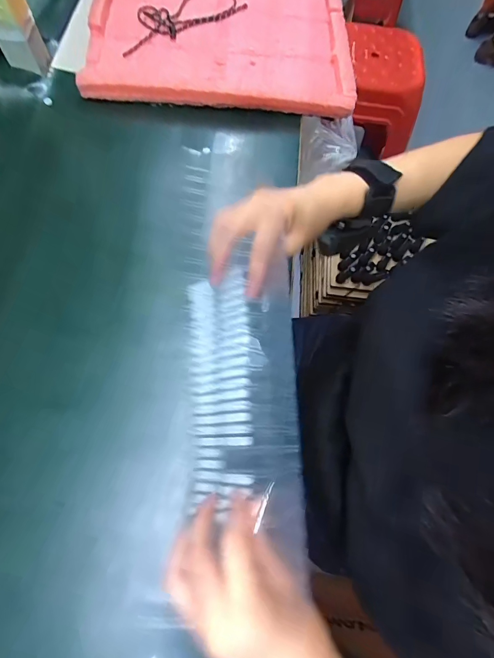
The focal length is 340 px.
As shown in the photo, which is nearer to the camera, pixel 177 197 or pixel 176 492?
pixel 176 492

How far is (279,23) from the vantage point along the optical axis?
1.710ft

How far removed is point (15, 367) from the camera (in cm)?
34.1

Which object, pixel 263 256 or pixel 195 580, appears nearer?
pixel 195 580

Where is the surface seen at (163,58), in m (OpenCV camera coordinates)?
(-0.119, -0.385, 0.466)

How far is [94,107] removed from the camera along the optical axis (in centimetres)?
46.6

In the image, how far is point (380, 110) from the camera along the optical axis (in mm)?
923

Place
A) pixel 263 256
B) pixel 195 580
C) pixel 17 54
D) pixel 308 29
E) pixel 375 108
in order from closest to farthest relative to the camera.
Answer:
pixel 195 580, pixel 263 256, pixel 17 54, pixel 308 29, pixel 375 108

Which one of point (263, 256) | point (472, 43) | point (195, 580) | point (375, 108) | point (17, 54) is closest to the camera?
point (195, 580)

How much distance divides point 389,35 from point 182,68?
32.64 inches

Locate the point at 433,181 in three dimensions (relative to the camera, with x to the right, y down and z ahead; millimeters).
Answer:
(191, -151, 341)

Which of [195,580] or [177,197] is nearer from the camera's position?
[195,580]

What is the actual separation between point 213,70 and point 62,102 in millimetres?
216

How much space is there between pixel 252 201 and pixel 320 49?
415mm

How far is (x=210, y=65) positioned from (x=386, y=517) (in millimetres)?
587

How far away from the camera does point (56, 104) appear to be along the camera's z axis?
1.496 feet

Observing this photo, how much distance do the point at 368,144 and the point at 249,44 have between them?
1170 mm

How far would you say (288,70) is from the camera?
0.482 meters

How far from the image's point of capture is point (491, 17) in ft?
4.927

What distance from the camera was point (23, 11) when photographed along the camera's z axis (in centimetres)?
40.3

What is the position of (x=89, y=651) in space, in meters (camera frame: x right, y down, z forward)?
(-0.131, 0.267, 0.285)

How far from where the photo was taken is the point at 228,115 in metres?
0.464

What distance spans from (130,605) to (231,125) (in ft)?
1.846
